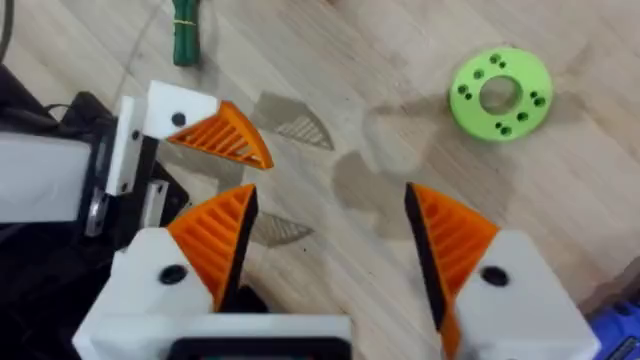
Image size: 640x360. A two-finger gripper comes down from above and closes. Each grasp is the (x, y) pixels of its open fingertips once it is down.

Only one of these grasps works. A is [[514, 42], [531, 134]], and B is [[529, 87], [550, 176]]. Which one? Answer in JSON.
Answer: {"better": "A", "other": "finger_hits_object"}

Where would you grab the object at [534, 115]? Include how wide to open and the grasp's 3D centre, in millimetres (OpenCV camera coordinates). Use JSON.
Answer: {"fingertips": [[496, 96], [499, 149]], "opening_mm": 52, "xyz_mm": [173, -51, 363]}

